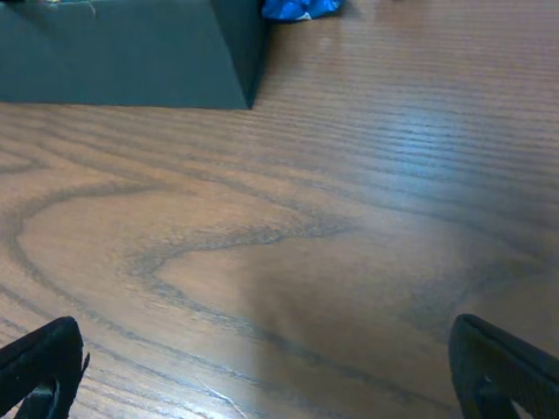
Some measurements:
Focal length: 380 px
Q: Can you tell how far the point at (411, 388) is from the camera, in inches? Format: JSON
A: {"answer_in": 6.1}
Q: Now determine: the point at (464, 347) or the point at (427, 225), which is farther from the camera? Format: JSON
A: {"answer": "point at (427, 225)"}
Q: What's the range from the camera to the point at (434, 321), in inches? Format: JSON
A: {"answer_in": 6.5}
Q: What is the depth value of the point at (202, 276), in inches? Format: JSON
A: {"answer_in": 7.4}
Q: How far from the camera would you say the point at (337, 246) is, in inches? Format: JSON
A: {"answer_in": 7.3}
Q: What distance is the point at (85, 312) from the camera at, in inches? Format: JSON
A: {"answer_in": 7.4}
